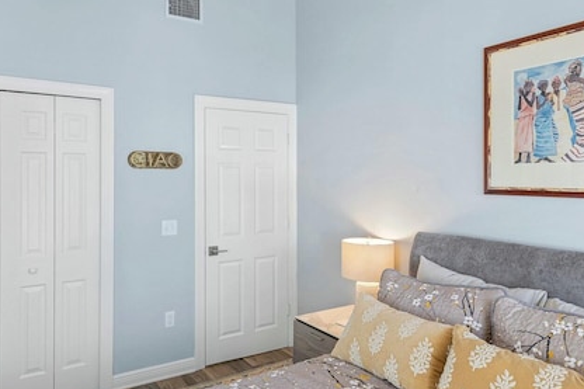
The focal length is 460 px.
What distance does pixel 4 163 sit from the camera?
2.67 m

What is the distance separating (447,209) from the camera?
2.56 meters

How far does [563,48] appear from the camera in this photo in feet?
6.54

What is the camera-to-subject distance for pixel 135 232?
3.10m

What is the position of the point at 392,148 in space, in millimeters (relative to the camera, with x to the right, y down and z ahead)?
(623, -290, 2878)

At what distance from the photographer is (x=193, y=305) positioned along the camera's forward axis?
3.36 m

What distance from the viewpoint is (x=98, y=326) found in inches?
118

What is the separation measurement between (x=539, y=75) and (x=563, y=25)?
0.22 meters

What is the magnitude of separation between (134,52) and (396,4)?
1.73 metres

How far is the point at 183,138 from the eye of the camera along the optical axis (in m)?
3.26

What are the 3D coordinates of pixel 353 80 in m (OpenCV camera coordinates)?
(0.42, -0.79, 3.18)

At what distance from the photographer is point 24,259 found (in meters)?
2.76

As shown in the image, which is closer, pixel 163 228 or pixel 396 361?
pixel 396 361

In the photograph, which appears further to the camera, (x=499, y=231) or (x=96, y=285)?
(x=96, y=285)

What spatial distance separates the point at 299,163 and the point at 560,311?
7.77ft

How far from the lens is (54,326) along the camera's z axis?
2865mm

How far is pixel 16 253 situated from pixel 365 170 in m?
2.23

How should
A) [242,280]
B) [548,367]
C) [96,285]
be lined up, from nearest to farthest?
[548,367] < [96,285] < [242,280]

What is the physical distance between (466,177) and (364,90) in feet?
3.22

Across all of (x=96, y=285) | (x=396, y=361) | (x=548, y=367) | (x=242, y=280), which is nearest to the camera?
(x=548, y=367)

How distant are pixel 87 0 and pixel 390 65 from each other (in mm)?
1954

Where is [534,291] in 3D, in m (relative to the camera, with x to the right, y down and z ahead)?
(0.96, 0.38, 1.86)

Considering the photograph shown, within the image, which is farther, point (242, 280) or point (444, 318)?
point (242, 280)
